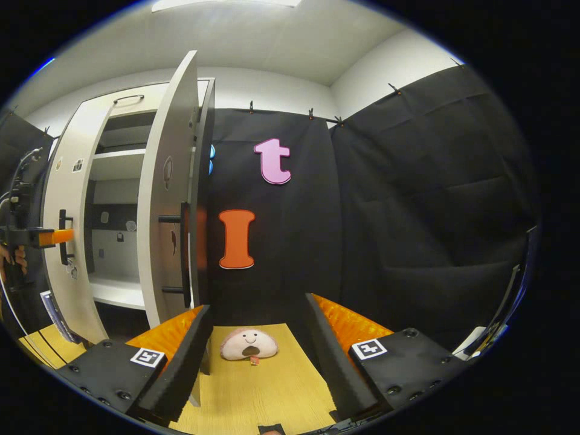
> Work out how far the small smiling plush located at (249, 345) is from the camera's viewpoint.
46.0 cm
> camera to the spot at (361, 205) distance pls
88.4 cm
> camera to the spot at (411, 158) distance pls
64.0 cm
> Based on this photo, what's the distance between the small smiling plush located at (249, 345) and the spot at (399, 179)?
87.9 cm
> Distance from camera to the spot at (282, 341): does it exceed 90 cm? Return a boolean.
False
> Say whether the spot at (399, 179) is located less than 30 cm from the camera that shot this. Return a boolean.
False
